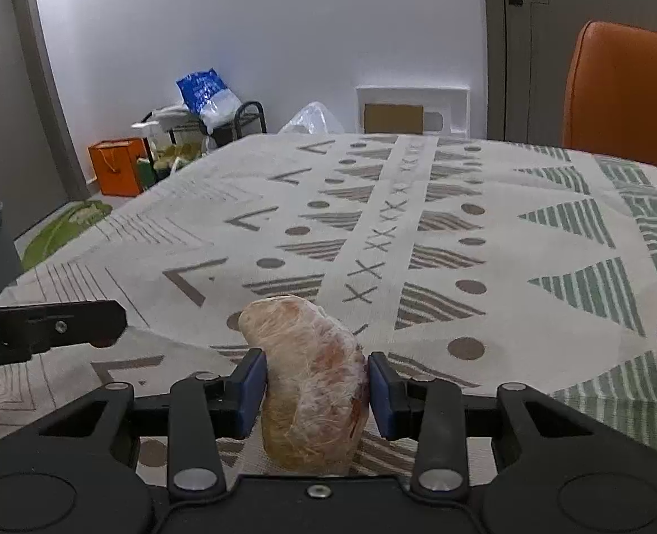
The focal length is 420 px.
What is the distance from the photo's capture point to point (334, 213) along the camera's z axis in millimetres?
333

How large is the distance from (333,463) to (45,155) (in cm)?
285.2

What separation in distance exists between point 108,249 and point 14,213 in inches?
96.10

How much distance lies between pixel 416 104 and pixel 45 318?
1.652m

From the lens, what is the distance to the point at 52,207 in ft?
7.564

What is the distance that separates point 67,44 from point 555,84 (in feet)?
8.832

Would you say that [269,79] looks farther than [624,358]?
Yes

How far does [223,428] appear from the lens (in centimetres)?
9.0

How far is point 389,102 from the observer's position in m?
1.600

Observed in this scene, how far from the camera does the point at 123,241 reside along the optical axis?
0.338 m

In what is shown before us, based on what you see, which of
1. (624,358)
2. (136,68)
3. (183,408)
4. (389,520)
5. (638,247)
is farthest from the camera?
(136,68)

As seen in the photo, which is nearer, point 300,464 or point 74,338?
point 300,464

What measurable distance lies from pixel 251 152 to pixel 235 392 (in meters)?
0.435

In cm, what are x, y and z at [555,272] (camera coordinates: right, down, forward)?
(14.5, 0.4, 23.9)

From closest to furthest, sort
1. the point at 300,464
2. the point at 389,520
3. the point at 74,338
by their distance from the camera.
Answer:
the point at 389,520, the point at 300,464, the point at 74,338

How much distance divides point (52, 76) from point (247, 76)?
1379 millimetres

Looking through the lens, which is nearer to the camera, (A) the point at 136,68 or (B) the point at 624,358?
(B) the point at 624,358

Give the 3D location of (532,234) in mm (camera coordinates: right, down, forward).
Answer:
(146, -22, 274)

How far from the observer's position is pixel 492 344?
20.2cm

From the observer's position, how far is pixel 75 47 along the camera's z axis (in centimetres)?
200.8

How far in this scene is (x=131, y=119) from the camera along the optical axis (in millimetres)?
2185

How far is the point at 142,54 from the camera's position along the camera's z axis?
1901 mm

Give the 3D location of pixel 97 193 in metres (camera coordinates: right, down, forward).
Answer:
(-1.559, -0.493, 2.489)
